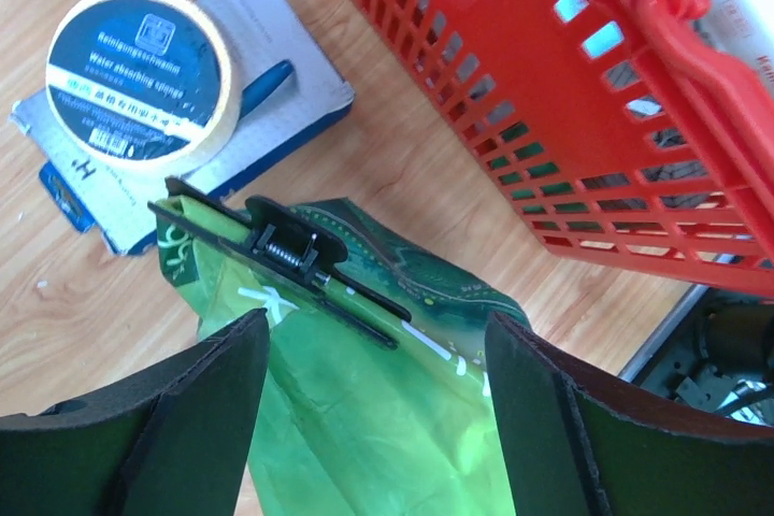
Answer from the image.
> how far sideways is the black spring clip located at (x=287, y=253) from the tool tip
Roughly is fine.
left by 3 cm
